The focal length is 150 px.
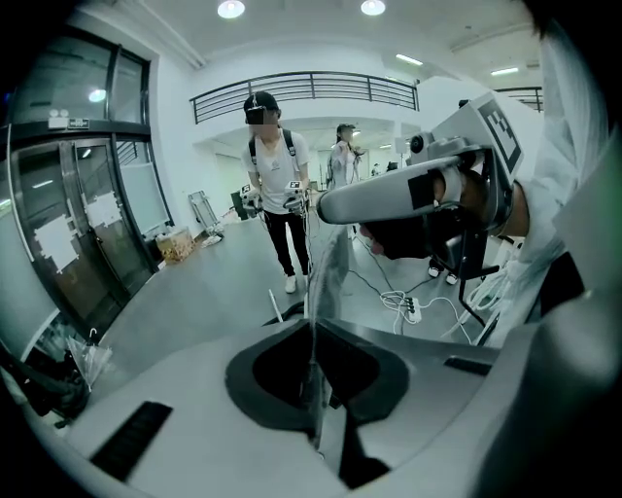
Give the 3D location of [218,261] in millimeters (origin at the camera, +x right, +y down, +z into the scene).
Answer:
(-1450, 220, 2053)

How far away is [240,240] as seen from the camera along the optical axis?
104.27 inches

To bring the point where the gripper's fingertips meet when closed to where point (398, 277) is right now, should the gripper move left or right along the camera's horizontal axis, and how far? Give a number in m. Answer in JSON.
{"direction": "right", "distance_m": 0.888}

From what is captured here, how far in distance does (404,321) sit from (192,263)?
2972mm

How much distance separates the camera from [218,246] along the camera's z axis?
2.541 meters

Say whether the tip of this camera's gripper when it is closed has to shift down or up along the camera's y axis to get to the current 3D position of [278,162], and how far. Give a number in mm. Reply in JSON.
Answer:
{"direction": "up", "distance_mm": 589}

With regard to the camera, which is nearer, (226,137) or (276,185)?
(276,185)

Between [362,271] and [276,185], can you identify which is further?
[362,271]

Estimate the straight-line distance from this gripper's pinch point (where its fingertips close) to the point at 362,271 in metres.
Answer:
1.532

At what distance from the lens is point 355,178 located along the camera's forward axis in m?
1.835

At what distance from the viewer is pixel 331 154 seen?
1.653 metres

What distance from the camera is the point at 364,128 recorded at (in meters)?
3.662

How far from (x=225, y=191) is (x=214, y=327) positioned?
4792mm

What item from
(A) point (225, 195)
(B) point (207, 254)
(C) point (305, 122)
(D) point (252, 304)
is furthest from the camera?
(A) point (225, 195)

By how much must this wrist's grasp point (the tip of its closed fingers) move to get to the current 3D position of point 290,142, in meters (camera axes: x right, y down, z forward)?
(-0.142, -0.709, 0.692)

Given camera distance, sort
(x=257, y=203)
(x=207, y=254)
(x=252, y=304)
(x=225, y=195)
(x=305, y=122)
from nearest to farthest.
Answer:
1. (x=257, y=203)
2. (x=252, y=304)
3. (x=207, y=254)
4. (x=305, y=122)
5. (x=225, y=195)

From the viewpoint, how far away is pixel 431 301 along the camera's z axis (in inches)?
40.87

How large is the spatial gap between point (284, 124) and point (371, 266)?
374.8 centimetres

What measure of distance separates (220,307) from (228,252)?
1.241 m

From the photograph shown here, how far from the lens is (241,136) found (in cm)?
328.3

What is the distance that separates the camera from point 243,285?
1.525 meters

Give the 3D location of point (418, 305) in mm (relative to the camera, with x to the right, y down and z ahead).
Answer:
(876, 484, 1003)

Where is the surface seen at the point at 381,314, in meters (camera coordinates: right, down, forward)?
(0.554, 0.538, 1.042)

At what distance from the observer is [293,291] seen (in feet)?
4.492

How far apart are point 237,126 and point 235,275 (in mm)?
3365

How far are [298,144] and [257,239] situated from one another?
6.795ft
